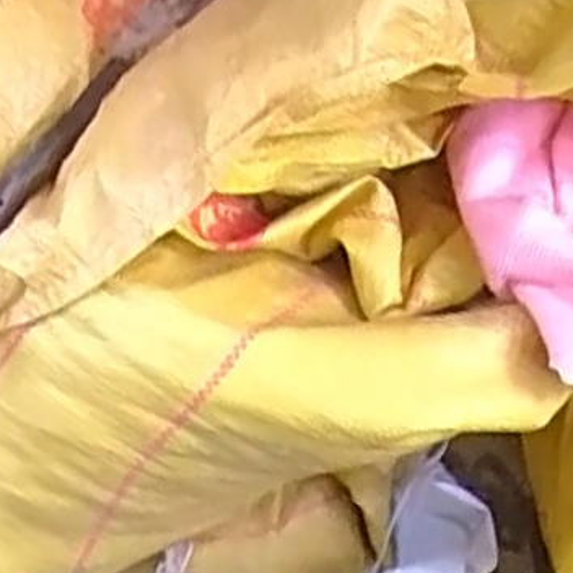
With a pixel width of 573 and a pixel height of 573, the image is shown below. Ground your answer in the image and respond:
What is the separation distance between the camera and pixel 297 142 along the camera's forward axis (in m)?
0.429

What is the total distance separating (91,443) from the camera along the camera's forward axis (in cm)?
45.8

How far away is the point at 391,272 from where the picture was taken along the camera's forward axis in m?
0.460

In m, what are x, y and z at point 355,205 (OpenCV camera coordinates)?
(0.031, -0.035, 0.467)

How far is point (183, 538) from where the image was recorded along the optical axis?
51.3cm

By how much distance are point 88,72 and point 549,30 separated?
8.45 inches

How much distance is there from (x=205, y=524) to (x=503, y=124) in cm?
23.2

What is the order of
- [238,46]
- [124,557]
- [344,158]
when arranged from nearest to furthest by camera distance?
[238,46]
[344,158]
[124,557]

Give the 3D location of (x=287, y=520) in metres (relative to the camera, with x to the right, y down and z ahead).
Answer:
(0.001, 0.119, 0.544)

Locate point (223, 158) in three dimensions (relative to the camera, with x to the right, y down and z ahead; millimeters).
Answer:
(-24, -48, 402)

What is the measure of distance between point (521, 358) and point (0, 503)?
9.69 inches

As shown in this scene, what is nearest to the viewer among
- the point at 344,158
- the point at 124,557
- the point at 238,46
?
the point at 238,46

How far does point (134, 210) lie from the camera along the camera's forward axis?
0.422m

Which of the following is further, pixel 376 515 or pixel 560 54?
pixel 376 515

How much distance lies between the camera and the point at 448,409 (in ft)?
1.406

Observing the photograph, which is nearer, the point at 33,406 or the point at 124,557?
the point at 33,406

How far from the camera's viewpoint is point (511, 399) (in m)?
0.441

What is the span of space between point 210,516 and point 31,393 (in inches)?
4.16

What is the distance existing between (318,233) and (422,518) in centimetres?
15.9

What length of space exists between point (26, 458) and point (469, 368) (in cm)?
19.7

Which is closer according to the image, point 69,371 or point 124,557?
point 69,371

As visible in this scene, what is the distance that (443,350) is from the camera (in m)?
0.448

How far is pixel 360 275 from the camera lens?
1.528ft
